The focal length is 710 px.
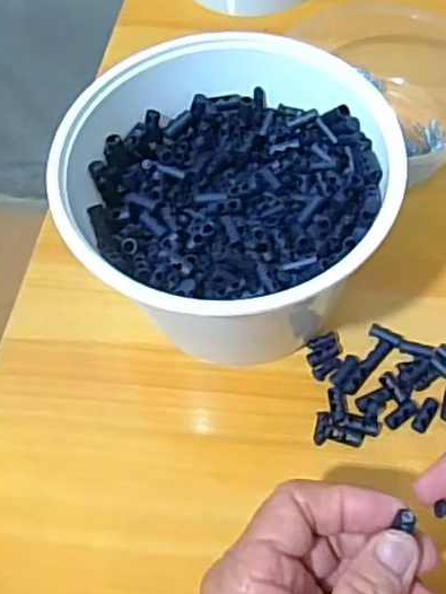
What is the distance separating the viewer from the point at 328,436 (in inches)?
15.04

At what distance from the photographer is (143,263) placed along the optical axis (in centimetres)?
34.3

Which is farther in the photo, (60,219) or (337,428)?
(337,428)

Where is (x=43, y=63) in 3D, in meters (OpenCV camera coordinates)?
(-0.213, -0.277, 0.837)

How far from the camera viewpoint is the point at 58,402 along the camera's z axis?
0.41 metres

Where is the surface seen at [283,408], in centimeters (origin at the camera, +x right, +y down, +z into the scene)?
(3.4, 6.0, 39.8)

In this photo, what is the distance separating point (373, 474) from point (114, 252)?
6.82 inches

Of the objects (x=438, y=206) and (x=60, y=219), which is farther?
(x=438, y=206)

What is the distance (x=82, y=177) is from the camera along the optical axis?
0.36m

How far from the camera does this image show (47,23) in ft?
2.60

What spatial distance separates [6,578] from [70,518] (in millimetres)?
36

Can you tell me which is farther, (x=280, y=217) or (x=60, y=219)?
(x=280, y=217)

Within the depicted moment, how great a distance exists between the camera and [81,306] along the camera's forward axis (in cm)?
44.0

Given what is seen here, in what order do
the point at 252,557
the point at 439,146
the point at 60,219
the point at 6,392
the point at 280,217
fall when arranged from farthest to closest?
the point at 439,146 → the point at 6,392 → the point at 280,217 → the point at 60,219 → the point at 252,557

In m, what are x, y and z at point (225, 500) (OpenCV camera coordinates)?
(0.002, 0.102, 0.380)

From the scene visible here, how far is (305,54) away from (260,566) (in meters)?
0.24

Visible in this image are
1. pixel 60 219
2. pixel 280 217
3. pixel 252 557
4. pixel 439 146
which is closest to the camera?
pixel 252 557

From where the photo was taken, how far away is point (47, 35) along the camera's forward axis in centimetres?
80.5

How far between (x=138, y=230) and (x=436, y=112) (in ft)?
0.84

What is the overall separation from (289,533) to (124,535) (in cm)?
11.1

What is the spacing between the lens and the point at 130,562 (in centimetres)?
36.9

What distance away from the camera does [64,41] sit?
2.645 ft

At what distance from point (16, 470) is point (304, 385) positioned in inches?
6.08
